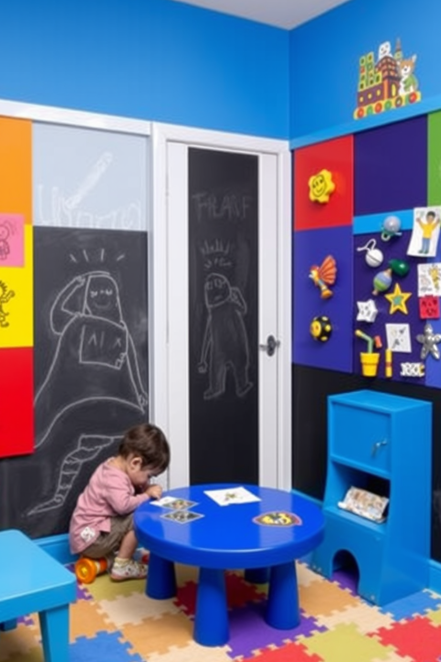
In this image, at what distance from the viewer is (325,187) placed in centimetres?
337

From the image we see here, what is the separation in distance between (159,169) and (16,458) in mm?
1459

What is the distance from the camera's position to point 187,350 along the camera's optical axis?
341 cm

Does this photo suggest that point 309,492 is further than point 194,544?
Yes

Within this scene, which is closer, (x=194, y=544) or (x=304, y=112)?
(x=194, y=544)

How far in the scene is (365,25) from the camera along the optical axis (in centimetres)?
320

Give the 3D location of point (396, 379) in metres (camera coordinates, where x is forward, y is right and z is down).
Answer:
(3.07, 0.78, 0.21)

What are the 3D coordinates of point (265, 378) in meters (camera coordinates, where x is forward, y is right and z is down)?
(3.66, 0.24, 0.25)

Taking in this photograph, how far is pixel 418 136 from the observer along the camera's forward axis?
292 centimetres

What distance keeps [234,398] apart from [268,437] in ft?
1.01

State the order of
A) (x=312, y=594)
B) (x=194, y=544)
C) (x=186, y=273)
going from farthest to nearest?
(x=186, y=273)
(x=312, y=594)
(x=194, y=544)

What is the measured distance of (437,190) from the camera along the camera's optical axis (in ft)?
9.33

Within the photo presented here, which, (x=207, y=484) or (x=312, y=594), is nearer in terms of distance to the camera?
(x=312, y=594)

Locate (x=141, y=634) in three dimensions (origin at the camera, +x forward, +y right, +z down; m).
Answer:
(2.49, -0.28, 1.08)

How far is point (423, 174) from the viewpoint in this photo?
291cm

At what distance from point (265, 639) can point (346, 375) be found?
1322 millimetres

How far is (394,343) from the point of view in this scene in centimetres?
307

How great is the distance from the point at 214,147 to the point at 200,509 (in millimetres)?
1770

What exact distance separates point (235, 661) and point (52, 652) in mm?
617

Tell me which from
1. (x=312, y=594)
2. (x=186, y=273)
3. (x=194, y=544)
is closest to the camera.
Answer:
(x=194, y=544)

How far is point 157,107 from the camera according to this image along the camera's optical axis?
3284mm

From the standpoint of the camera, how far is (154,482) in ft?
11.0

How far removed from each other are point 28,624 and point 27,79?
2.18m
